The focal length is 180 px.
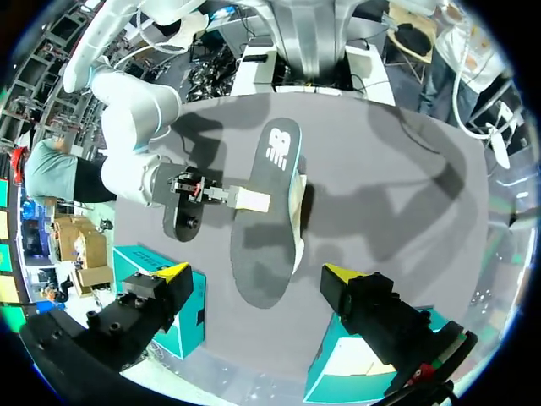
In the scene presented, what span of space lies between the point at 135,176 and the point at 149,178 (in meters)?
0.028

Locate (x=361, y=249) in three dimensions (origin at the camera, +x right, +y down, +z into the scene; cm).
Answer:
(25.0, 12.2, 40.0)

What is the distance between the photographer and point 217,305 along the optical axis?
492mm

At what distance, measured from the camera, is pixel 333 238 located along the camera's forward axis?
424mm

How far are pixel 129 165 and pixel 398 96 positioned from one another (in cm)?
179.9

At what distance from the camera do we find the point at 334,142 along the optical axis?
1.456 ft

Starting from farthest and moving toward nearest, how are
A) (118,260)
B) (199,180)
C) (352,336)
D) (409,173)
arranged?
(118,260) → (409,173) → (352,336) → (199,180)

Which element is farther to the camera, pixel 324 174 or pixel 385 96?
pixel 385 96

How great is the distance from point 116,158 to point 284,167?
12.00 inches

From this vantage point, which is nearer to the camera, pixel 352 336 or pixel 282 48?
pixel 352 336

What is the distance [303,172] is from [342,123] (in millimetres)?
190

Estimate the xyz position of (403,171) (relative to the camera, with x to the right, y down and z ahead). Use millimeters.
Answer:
(388, -86, 381)

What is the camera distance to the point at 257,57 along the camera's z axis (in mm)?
784

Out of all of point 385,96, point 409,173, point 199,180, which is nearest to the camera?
point 199,180

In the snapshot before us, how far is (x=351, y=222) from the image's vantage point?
416 millimetres

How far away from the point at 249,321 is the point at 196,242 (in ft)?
0.990

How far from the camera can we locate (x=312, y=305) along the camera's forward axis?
0.418 metres

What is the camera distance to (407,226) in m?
0.367

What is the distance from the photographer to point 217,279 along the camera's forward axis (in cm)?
50.0

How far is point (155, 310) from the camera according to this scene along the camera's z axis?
0.061 m

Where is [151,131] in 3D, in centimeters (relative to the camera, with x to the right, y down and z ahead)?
(-22.0, -13.8, 28.0)

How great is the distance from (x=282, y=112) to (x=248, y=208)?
1.299ft

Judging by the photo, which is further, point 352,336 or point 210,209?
point 210,209
